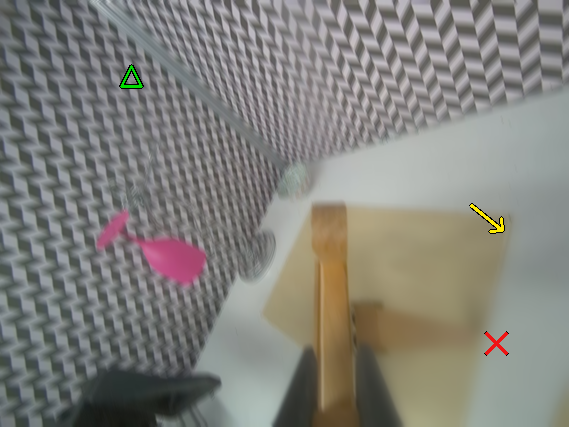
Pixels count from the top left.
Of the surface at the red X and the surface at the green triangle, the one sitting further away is the surface at the green triangle.
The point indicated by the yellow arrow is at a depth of 29.1 cm.
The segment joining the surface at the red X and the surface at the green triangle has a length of 89.4 cm.
